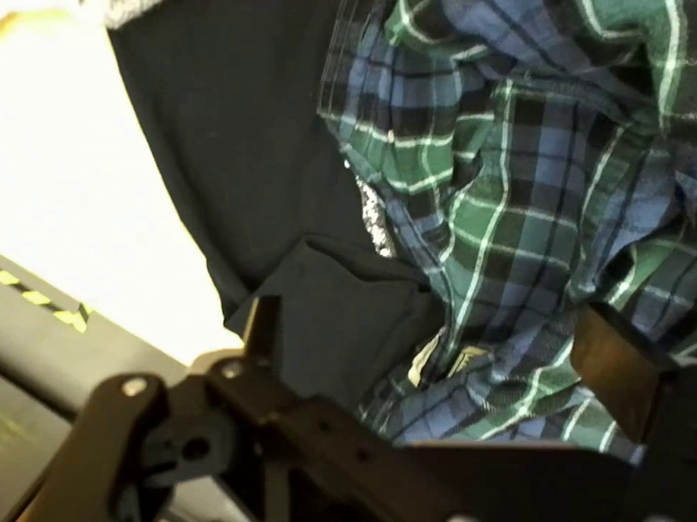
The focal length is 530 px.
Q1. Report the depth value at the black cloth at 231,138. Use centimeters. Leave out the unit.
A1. 38.6

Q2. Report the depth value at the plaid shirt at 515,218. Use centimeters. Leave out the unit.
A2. 35.8

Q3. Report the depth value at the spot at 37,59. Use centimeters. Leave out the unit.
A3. 39.6

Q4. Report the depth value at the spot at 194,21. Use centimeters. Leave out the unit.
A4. 34.8

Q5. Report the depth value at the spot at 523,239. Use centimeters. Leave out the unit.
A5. 35.9

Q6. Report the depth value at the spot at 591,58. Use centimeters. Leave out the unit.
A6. 24.8

